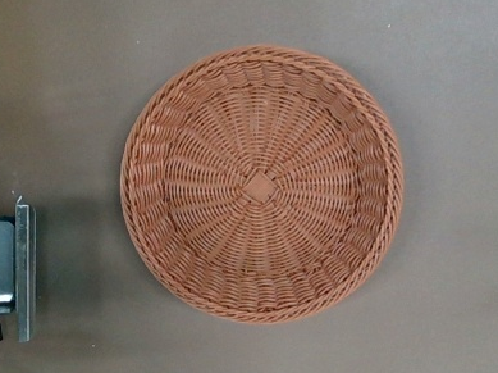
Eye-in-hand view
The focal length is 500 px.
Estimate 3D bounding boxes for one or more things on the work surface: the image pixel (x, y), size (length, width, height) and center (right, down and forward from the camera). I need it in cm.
1. round wicker tray: [260, 185]; [28.2, 28.1, 5.8]; [1.1, 0.3, 54.3] cm

